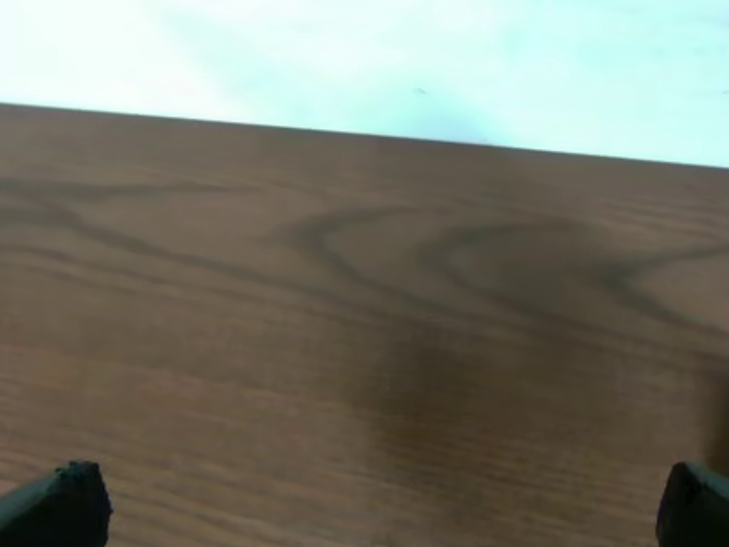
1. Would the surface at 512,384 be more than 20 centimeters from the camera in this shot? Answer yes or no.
yes
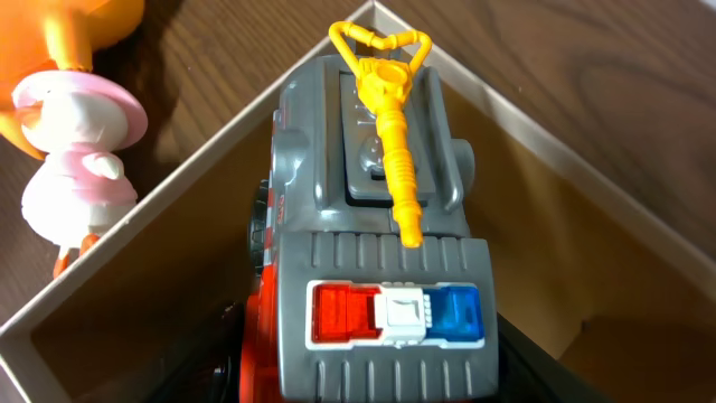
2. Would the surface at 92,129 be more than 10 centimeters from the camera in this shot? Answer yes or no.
yes
